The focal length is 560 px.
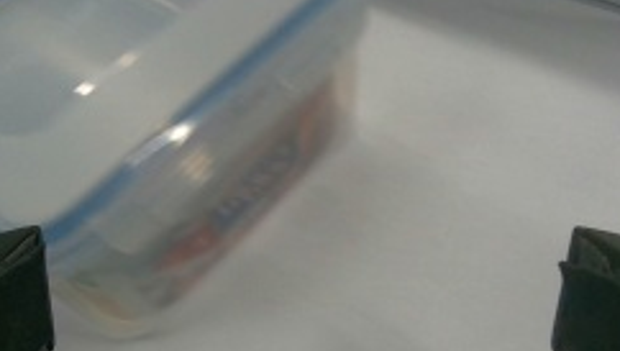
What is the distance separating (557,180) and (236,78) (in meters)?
0.11

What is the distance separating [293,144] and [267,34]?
5.9 cm

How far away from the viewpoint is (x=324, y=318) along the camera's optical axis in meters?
0.16

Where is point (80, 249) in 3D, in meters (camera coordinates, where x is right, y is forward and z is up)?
(-0.046, 0.108, -0.015)

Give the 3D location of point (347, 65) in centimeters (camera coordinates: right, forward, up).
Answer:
(1.3, 21.5, 4.1)

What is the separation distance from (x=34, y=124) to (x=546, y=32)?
0.18 meters

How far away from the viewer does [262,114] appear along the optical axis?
5.17 inches

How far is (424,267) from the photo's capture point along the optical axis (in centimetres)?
16.7

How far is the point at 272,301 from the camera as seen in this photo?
164mm

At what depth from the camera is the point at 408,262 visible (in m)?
0.17

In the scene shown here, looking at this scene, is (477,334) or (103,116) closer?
(103,116)

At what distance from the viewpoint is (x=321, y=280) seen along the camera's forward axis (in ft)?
0.55

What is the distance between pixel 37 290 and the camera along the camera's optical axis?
0.08m

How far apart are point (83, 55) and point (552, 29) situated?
0.17 m

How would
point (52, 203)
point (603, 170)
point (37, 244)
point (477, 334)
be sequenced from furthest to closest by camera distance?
1. point (603, 170)
2. point (477, 334)
3. point (52, 203)
4. point (37, 244)

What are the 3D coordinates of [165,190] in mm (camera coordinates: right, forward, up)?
(-31, 118, -3)

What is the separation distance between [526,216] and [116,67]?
12.5cm

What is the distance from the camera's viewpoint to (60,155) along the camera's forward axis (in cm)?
11.6

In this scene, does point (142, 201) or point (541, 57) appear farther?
point (541, 57)

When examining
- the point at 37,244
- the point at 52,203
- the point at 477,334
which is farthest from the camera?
the point at 477,334

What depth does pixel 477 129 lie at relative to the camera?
0.19 m

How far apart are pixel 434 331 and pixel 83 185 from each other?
0.333 feet
